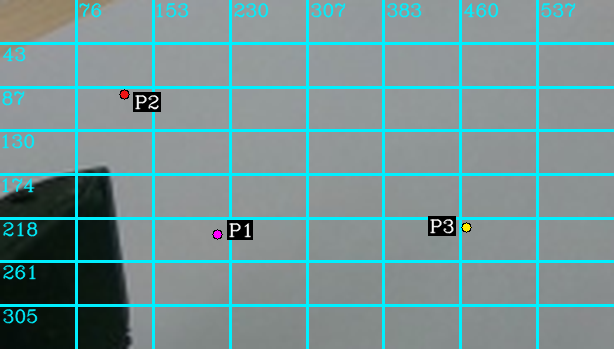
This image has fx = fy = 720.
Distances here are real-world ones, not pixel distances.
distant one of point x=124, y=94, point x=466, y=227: Point x=124, y=94.
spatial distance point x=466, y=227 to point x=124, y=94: 17.2 centimetres.
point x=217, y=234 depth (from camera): 26.7 centimetres.
